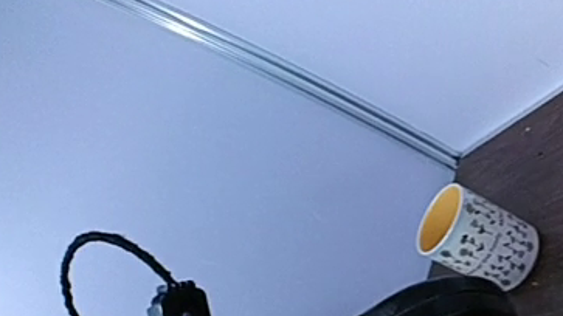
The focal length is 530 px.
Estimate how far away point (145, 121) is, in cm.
78.5
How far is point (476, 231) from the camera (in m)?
0.550
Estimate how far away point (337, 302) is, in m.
0.832
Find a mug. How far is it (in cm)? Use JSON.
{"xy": [467, 234], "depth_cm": 54.9}
